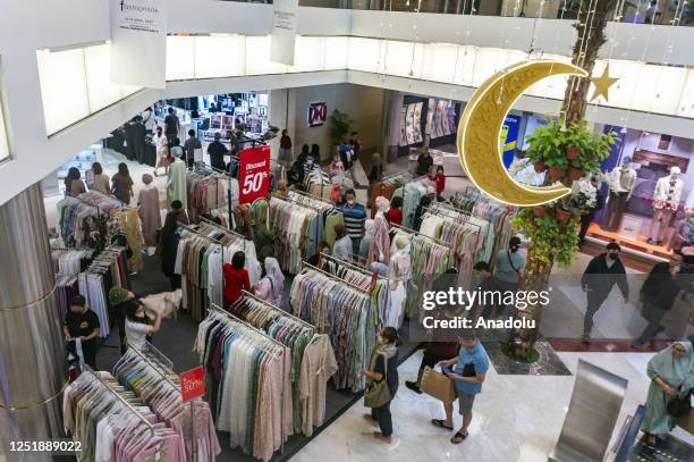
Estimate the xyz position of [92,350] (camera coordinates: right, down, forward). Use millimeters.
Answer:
(-3039, 1421, 6285)

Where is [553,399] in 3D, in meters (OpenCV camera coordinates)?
(2.84, 2.30, 7.21)

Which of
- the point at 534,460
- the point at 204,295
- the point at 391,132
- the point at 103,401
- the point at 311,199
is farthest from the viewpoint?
the point at 391,132

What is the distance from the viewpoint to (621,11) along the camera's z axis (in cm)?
988

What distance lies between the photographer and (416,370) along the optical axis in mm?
7551

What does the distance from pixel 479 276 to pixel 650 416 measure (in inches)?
107

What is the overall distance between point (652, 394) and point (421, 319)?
3.37 metres

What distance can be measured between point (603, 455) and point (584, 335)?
3.39 m

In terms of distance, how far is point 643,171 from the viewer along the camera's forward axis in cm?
1258

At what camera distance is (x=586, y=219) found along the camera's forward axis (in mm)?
12117

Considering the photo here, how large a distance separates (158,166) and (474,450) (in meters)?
12.4

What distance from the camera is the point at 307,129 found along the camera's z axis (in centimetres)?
1681

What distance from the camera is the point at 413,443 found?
6.24 m

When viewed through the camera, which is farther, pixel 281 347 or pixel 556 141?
pixel 556 141

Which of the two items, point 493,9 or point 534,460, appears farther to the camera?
point 493,9

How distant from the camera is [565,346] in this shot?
335 inches

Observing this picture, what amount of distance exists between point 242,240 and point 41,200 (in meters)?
3.02

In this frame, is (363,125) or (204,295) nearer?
(204,295)

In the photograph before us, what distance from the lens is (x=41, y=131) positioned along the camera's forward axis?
3.86m

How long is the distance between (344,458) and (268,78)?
29.4 feet

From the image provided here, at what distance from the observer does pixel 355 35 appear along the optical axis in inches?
549

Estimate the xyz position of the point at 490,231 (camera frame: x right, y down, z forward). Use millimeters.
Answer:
(2441, 0, 8961)

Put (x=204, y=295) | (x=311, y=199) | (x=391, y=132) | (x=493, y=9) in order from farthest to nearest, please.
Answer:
(x=391, y=132) > (x=493, y=9) > (x=311, y=199) > (x=204, y=295)
